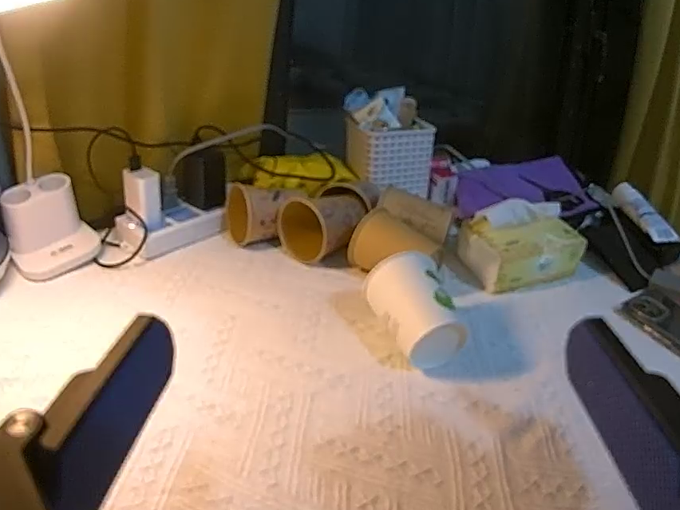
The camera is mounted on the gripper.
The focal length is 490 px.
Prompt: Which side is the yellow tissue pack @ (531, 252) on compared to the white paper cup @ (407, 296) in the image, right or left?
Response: Right

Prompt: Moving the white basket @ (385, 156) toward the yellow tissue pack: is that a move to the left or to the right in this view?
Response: Right

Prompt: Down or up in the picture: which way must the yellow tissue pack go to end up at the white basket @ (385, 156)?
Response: Up

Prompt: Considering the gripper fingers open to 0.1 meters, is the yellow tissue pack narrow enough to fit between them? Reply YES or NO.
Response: YES

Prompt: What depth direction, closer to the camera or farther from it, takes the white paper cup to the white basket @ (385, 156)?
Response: Farther

